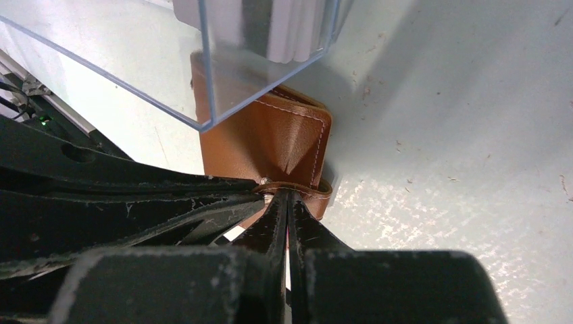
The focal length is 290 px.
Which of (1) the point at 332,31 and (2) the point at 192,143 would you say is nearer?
(1) the point at 332,31

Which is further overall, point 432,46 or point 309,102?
point 309,102

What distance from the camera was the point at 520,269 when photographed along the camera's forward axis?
114mm

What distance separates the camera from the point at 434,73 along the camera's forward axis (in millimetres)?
95

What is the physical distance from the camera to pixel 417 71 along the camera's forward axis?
0.097 m

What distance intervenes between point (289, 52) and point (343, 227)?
0.327ft

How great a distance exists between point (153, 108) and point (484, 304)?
222 millimetres

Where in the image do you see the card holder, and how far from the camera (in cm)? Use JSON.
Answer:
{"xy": [270, 142], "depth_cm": 14.1}

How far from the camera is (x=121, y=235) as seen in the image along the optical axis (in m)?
0.086

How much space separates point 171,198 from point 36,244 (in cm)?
4.3

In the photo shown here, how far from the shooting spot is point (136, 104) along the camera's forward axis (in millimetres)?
221

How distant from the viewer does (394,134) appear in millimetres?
115

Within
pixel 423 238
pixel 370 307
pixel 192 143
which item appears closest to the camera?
pixel 370 307

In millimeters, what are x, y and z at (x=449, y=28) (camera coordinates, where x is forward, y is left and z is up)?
(86, -48, 40)

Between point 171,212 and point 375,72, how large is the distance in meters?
0.089

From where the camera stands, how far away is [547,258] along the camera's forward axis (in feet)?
0.348

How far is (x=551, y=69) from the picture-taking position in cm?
7.8

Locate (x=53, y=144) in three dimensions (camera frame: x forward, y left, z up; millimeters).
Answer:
(87, 71, 6)
